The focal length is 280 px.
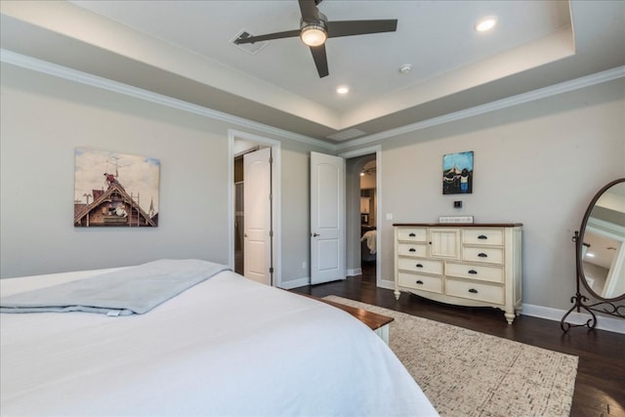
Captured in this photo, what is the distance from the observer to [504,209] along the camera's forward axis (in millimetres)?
3375

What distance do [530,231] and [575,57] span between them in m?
1.76

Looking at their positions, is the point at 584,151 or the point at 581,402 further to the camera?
the point at 584,151

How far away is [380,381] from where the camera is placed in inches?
40.8

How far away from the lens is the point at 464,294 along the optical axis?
10.5 feet

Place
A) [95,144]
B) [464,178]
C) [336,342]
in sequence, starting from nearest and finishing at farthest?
[336,342] < [95,144] < [464,178]

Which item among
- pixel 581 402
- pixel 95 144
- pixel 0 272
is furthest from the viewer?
pixel 95 144

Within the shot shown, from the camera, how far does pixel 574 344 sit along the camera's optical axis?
2.39 meters

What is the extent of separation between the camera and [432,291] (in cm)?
346

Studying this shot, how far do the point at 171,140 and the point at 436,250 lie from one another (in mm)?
3473

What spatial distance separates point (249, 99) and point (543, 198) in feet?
11.6

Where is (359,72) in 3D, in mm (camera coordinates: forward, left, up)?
(3225, -544, 1560)

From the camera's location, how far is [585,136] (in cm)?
288

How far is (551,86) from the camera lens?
3.03 meters

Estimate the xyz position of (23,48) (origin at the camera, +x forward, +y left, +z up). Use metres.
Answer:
(2.35, 2.41, 1.34)

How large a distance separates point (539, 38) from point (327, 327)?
3.26 meters

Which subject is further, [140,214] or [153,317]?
[140,214]

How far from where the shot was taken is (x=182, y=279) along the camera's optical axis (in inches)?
61.8

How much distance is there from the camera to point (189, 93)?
10.4 feet

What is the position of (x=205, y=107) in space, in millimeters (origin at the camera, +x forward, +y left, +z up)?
(3600, 1372, 1291)

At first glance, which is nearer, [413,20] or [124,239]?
[413,20]

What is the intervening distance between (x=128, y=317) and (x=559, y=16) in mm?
3629

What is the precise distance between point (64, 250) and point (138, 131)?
54.7 inches
